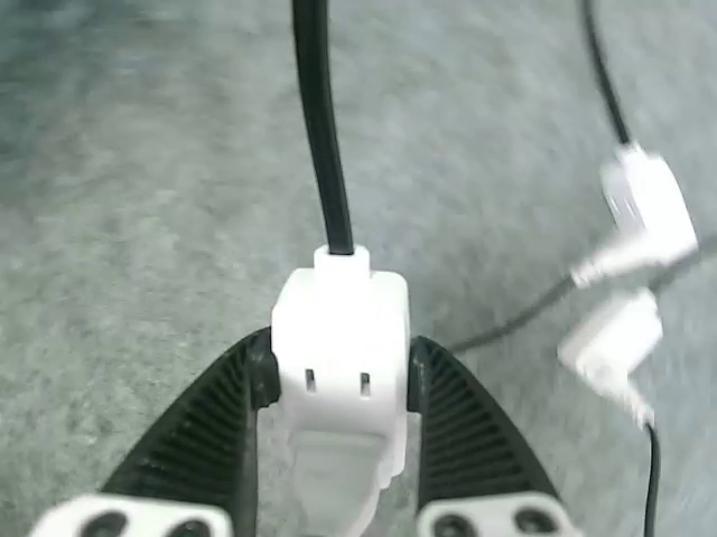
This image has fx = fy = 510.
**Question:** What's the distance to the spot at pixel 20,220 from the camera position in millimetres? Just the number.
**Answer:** 210

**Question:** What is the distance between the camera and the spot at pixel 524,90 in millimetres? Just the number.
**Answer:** 256

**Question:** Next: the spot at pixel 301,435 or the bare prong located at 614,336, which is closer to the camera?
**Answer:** spot at pixel 301,435

